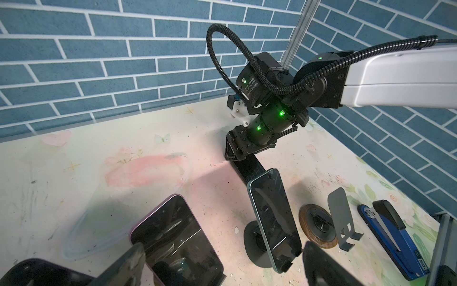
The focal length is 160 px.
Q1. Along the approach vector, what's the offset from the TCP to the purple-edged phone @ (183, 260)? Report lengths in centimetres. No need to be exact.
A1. 7 cm

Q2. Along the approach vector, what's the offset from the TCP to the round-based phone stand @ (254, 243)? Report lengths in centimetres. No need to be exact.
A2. 16 cm

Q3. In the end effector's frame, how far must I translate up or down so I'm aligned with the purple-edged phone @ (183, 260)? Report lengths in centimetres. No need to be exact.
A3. 12 cm down

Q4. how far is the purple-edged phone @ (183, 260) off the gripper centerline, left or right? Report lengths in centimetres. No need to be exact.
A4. 5 cm to the left

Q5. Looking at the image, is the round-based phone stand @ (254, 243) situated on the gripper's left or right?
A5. Right

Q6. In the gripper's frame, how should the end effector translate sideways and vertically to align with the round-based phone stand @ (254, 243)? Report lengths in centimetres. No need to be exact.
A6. 7 cm to the right, 21 cm down

